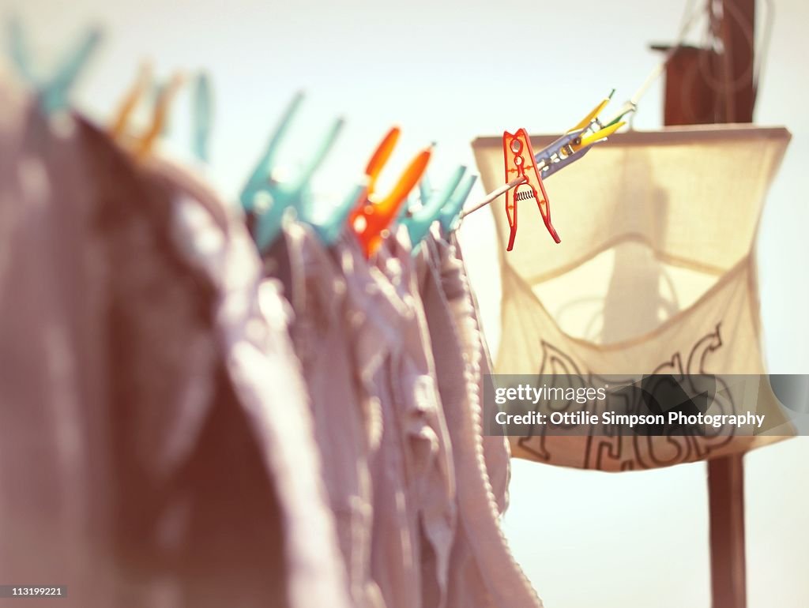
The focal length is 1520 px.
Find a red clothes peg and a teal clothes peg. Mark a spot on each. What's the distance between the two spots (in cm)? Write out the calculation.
Red clothes peg: pixel (389, 204), depth ≈ 82.8 cm
Teal clothes peg: pixel (284, 192), depth ≈ 73.2 cm
Difference in the image plane ≈ 5.0 cm
Depth difference = 82.8 − 73.2 = 9.6 cm
Total distance = √(difference in the image plane² + depth difference²) = √(5.0² + 9.6²) = 10.8 cm
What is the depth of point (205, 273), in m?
0.635
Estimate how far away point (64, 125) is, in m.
0.624
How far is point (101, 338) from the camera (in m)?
0.628
